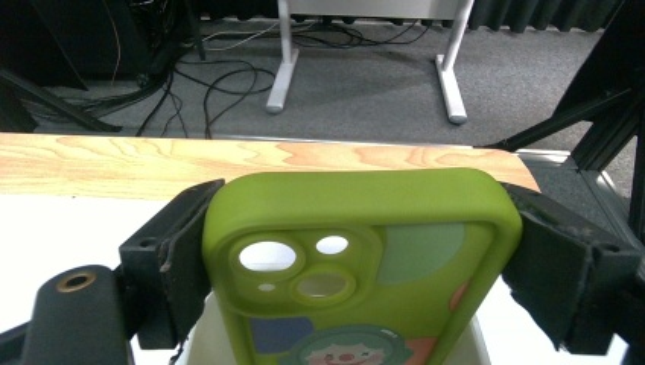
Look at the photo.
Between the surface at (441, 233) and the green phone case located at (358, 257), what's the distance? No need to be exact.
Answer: 2 cm
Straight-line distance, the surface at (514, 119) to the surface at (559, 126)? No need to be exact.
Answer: 32 cm
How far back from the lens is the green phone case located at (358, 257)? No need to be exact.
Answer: 8 cm
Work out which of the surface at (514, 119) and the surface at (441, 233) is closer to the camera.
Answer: the surface at (441, 233)
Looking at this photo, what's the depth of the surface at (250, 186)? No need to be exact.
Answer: 8 cm
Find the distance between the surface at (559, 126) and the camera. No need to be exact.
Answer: 107 cm
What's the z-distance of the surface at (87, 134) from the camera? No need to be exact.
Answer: 126 cm
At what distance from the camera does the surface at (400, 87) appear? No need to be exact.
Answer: 150 cm
